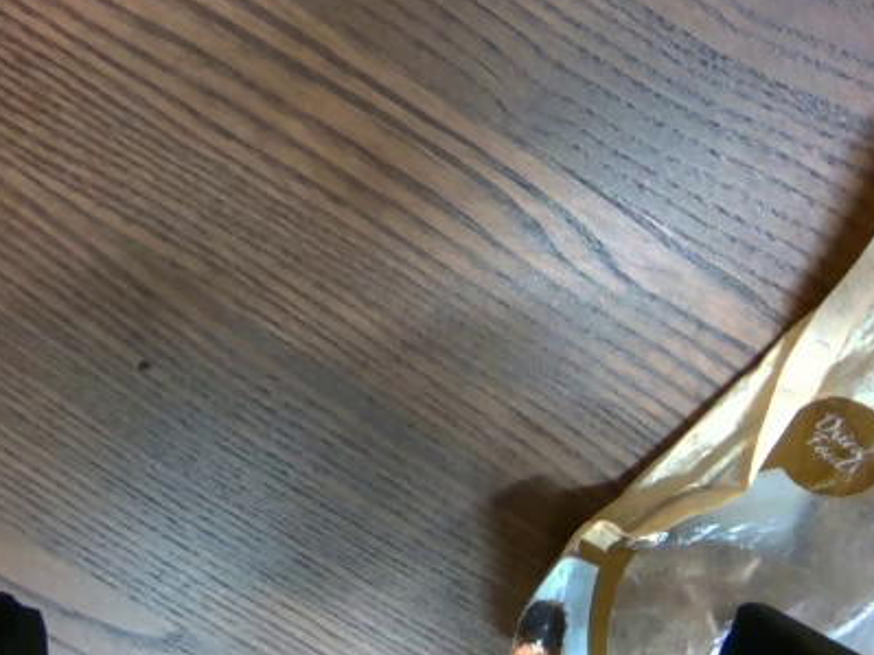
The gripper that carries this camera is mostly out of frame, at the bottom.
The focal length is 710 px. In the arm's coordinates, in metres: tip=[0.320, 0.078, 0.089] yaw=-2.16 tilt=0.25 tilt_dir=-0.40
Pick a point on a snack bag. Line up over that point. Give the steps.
Snack bag: pixel (857, 502)
Where the gripper would land: (390, 433)
Error right in the image ≈ 0.106 m
Error up in the image ≈ -0.006 m
Image right, in the arm's axes = (cos(yaw), sin(yaw)) = (cos(-2.16), sin(-2.16)) = (-0.556, -0.831)
Image up, in the arm's axes = (-sin(yaw), cos(yaw)) = (0.831, -0.556)
Move = error right × image right + error up × image up = 0.106 × (-0.556, -0.831) + (-0.006) × (0.831, -0.556) = (-0.064, -0.085) m
Goal = tip + move = (0.320, 0.078) + (-0.064, -0.085) = (0.256, -0.007) m
Distance to move = √((-0.064)² + (-0.085)²) = 0.106 m
Lined up before the move (within 0.02 m)? 0.106 ≥ 0.02, so no
